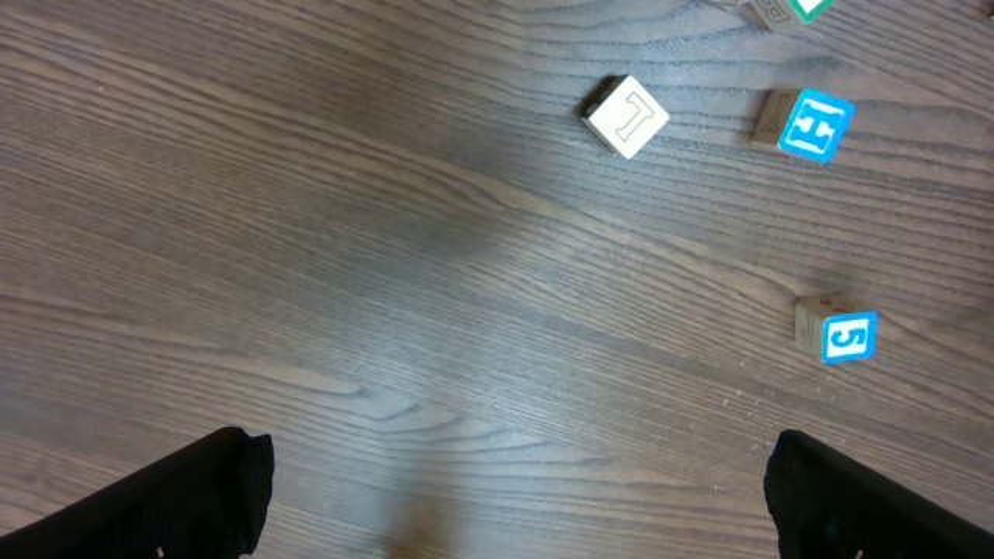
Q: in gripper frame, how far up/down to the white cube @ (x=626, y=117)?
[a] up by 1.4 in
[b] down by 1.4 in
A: a
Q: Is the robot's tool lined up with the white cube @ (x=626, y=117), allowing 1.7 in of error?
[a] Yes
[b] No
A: b
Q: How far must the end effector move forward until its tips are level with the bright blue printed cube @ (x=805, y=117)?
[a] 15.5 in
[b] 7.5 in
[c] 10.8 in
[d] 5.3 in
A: b
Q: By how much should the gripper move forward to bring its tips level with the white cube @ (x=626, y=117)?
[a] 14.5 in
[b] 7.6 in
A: b
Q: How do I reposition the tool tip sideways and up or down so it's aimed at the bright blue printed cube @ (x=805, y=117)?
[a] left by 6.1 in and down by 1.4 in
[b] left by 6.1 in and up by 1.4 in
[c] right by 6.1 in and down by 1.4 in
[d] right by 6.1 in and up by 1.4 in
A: d
